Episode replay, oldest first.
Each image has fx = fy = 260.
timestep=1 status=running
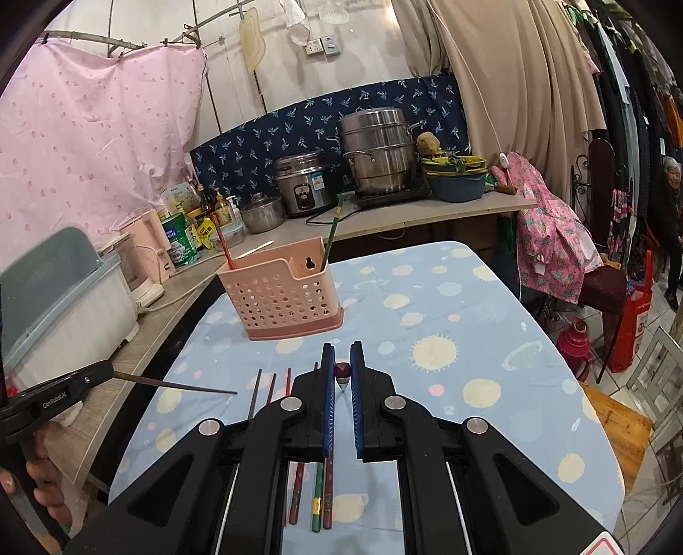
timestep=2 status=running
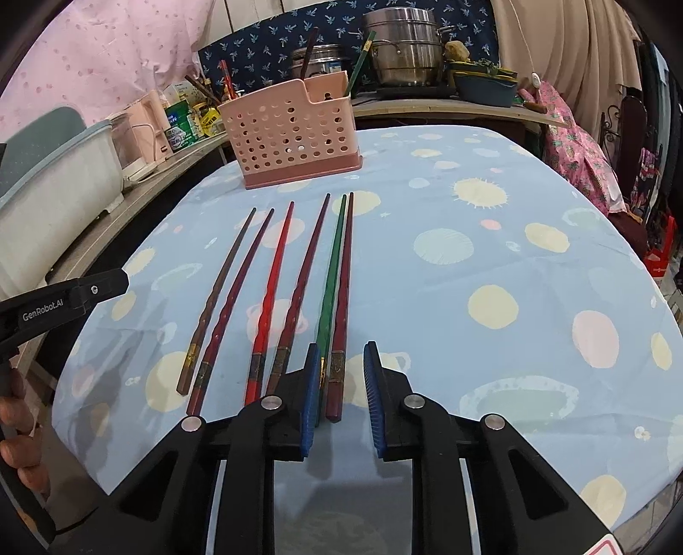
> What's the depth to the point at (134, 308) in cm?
Roughly 22.7 centimetres.
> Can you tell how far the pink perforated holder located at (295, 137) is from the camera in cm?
Roughly 31.3 centimetres.
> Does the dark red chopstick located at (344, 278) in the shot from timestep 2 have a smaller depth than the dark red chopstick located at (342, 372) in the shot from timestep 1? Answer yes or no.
No.
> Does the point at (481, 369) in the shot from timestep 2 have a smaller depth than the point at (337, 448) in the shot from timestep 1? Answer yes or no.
Yes.
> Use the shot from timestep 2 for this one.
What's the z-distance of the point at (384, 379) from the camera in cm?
Roughly 9.1 centimetres.
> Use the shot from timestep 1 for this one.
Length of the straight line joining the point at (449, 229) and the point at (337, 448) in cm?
Roughly 82.1 centimetres.
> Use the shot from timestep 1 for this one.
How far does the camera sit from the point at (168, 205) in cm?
Roughly 104.3 centimetres.
